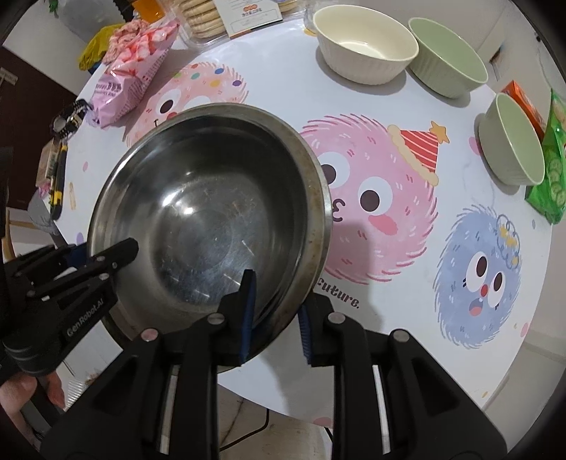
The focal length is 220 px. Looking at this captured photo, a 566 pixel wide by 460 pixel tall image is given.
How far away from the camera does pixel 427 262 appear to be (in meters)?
0.164

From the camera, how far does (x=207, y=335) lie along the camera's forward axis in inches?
2.65

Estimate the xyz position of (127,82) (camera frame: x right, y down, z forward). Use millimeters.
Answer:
(-174, -166, 173)

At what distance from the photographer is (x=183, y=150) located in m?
0.156

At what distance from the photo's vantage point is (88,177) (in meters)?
0.229

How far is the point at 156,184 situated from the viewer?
16.4 centimetres

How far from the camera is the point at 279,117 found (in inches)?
7.73

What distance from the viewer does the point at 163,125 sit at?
14.6 centimetres

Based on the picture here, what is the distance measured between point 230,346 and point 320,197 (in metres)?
0.081

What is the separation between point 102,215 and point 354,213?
0.714 ft

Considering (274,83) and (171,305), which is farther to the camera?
(274,83)

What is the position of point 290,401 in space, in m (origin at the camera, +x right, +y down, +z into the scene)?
(0.017, 0.181, 0.165)

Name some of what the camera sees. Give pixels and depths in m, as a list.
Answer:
- cream bowl (366, 46): 0.194 m

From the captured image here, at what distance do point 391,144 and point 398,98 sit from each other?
0.067m

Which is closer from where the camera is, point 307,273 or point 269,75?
point 307,273

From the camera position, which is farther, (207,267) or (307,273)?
(207,267)

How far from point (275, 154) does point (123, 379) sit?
0.142 metres

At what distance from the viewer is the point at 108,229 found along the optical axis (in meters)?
0.148
